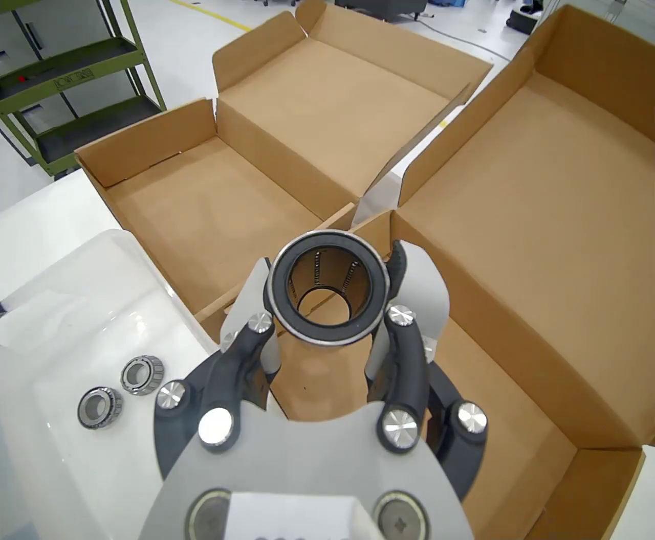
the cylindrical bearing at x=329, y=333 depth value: 0.09m.
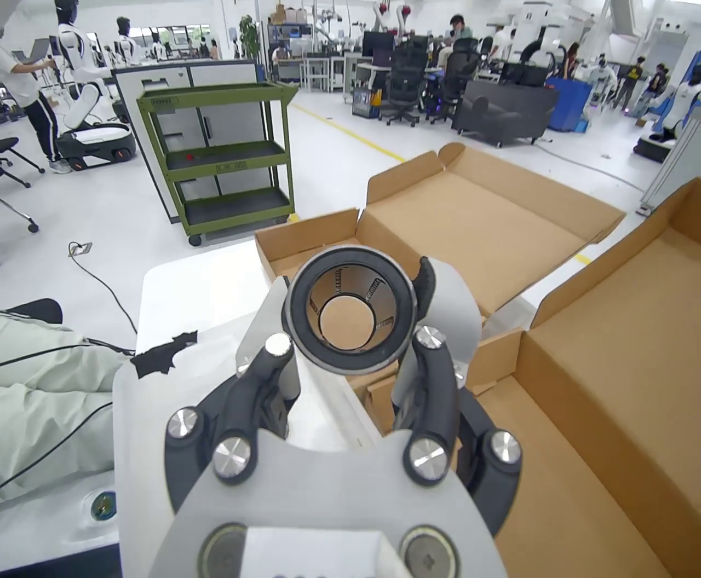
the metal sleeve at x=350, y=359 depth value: 0.10m.
